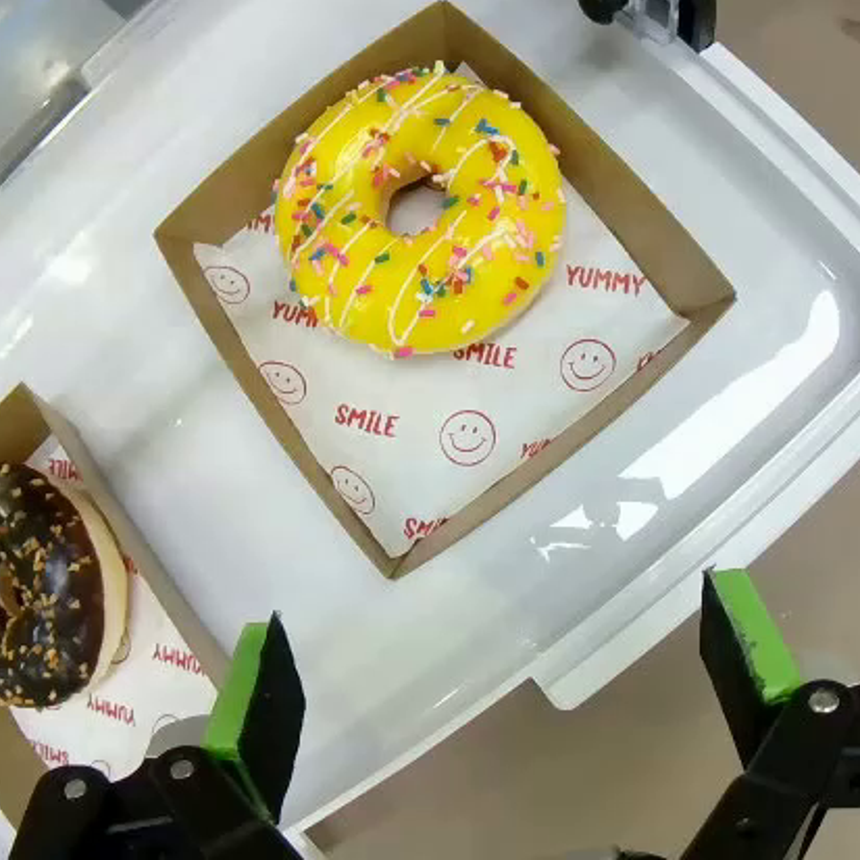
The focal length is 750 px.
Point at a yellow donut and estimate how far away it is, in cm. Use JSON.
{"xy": [427, 292], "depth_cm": 21.7}
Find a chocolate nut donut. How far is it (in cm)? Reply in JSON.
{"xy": [34, 584], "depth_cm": 22.1}
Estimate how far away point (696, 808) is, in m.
0.218
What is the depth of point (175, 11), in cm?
28.2
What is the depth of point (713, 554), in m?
0.206
